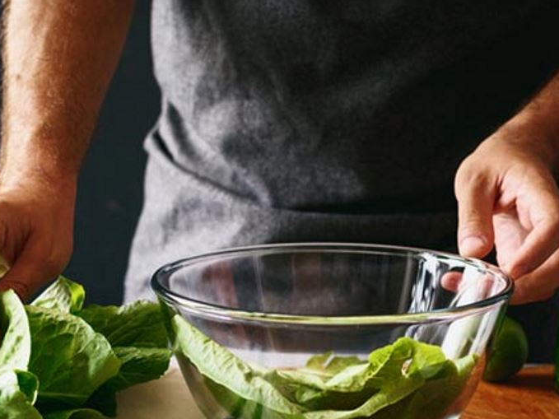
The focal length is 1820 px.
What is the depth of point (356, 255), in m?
1.30
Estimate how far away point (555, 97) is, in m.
1.44
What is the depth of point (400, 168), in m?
1.52
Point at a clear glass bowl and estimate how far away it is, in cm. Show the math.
Position in the image: (312, 334)
Opposite edges: (171, 342), (485, 346)
Apparent span = √((485 − 171)² + (346 − 342)²) = 314 px
Real span ≈ 19.6 cm
Depth = focal length × real span / apparent span = 1820 × 19.6 / 314 = 113.6 cm
